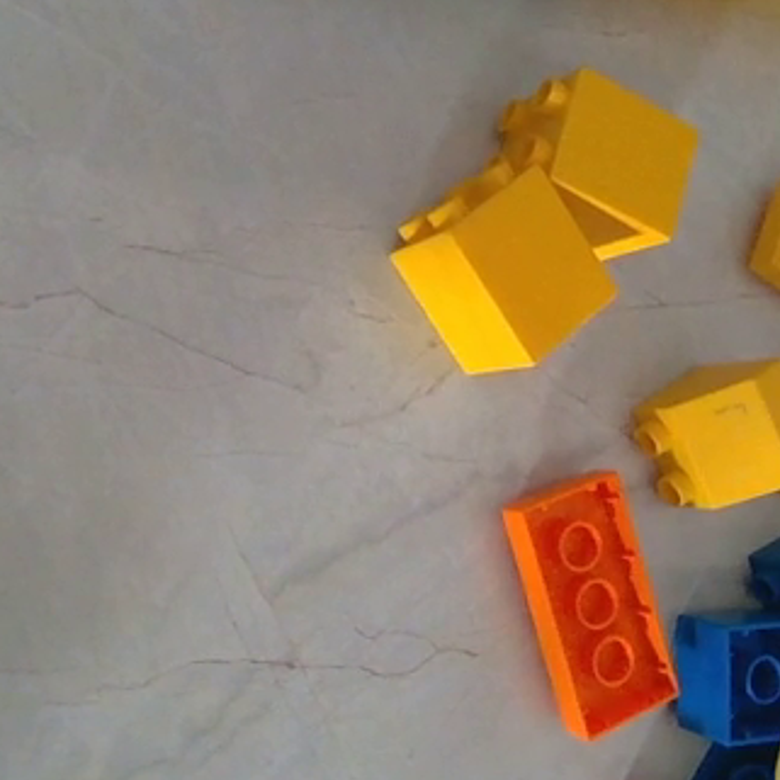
**Question:** In a horizontally flipped copy of this photo, which side of the yellow brick at pixel [727, 431] would the orange lego at pixel [569, 533] be on: left or right?
**Answer:** right

**Question:** A point further along the ray from the orange lego at pixel [569, 533] past the yellow brick at pixel [727, 431] lies on which side of the yellow brick at pixel [727, 431], right or left?
**Answer:** right

